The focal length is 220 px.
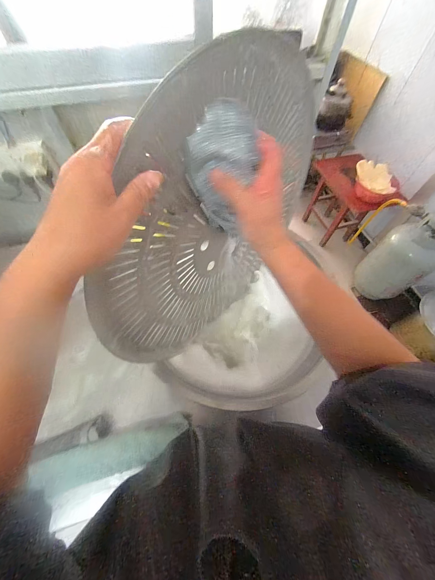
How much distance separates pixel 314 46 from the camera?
1.949 ft

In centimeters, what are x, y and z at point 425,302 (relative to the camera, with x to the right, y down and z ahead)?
(108.7, 6.6, 117.2)

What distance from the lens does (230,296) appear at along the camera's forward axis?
0.593 metres

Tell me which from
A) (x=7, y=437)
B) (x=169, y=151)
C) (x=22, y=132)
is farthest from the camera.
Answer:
(x=22, y=132)

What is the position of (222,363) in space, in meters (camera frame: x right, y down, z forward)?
(0.012, 0.174, 0.531)

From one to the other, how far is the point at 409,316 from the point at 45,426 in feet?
5.457

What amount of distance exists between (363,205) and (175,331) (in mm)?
1563

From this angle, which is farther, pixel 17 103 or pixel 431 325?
pixel 431 325

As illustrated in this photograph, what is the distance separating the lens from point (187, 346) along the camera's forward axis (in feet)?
1.734

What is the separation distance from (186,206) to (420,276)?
1.404 meters

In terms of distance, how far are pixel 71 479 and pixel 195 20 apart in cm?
100.3

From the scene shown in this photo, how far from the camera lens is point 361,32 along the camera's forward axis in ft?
4.346

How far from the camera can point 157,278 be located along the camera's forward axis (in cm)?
34.0

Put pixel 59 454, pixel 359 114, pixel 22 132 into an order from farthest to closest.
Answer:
1. pixel 359 114
2. pixel 22 132
3. pixel 59 454

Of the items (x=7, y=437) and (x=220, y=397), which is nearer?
(x=7, y=437)

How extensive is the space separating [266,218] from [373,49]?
188.1cm

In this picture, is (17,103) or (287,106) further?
(17,103)

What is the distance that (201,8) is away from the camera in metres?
0.471

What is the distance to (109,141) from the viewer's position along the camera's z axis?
0.562 feet

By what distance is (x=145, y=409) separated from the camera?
1.789ft

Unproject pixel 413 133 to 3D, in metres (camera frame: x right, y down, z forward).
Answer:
(1.117, -0.889, 1.277)

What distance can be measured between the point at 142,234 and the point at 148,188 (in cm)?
7.7

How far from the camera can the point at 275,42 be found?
252 millimetres
